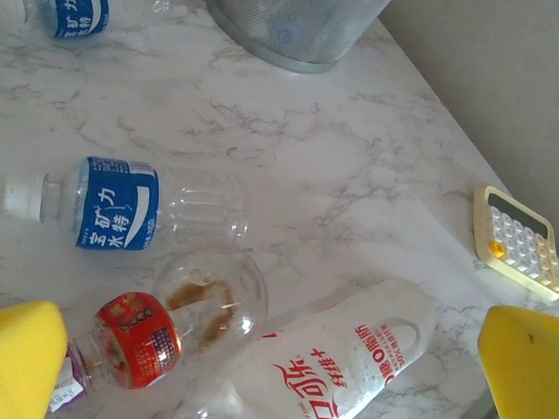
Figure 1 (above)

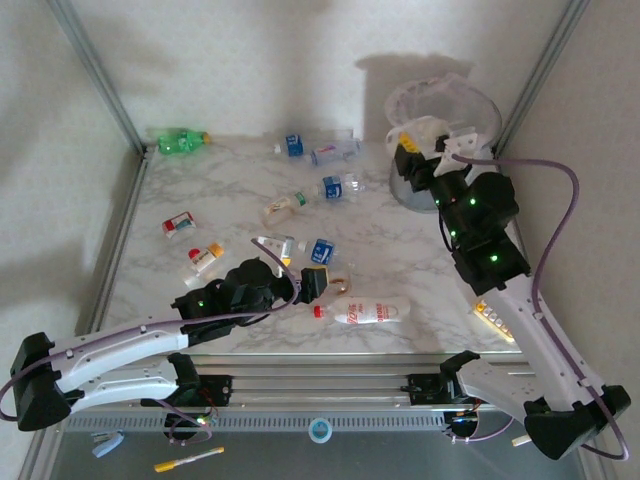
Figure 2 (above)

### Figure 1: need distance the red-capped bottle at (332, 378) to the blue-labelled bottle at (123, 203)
It's about 7.1 inches.

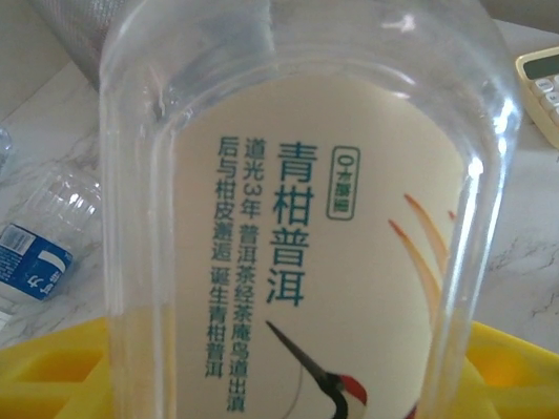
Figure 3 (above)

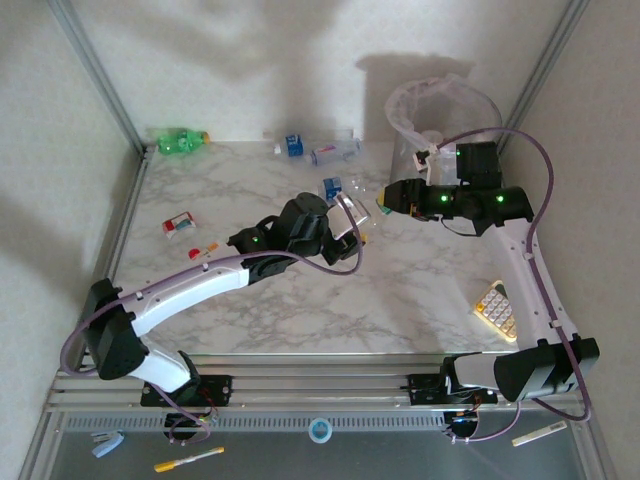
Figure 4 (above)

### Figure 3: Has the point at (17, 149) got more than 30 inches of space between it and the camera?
No

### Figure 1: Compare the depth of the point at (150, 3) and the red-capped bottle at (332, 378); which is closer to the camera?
I'd say the red-capped bottle at (332, 378).

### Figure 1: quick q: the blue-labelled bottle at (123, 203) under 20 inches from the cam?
Yes

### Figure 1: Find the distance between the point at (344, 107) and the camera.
It's about 20.9 inches away.

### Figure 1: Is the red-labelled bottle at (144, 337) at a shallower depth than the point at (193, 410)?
Yes

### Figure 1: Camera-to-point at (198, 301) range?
Maybe 12.3 inches.

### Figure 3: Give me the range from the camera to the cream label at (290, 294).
That's 2.3 inches.

